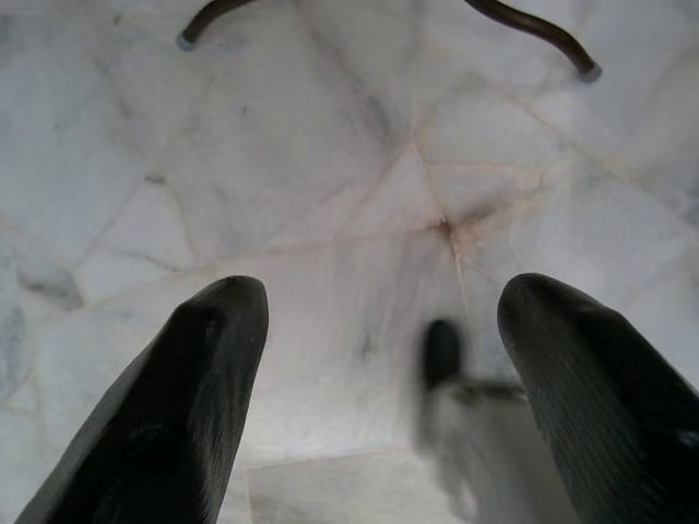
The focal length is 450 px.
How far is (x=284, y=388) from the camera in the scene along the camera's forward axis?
670 mm

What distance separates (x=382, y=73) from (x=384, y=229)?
24.9 cm

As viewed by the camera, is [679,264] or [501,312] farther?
[679,264]

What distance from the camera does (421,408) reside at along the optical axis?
2.139 feet

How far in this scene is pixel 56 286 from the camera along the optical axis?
72.4 cm

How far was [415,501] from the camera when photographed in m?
0.647

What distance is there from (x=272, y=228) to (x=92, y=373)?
0.372 meters

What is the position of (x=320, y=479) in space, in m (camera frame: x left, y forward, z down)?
(0.050, 0.658, 0.321)

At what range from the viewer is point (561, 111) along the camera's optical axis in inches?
26.42

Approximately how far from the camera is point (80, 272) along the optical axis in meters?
0.722

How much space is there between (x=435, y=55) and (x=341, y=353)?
1.588 feet

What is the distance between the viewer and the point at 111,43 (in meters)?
0.820

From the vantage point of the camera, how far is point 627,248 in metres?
0.652

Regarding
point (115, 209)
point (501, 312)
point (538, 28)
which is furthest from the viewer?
point (115, 209)

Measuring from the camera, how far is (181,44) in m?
0.769

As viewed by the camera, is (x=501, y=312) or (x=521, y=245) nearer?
(x=501, y=312)

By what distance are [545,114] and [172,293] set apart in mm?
641

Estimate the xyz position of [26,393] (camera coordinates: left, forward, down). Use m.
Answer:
(0.529, 0.713, 0.210)

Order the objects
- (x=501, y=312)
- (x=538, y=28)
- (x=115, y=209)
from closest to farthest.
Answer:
(x=501, y=312) < (x=538, y=28) < (x=115, y=209)

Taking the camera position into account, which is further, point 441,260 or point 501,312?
point 441,260

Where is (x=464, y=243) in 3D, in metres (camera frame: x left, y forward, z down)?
(-0.166, 0.667, -0.029)

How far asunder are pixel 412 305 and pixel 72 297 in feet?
1.798

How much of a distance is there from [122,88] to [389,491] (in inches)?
32.00
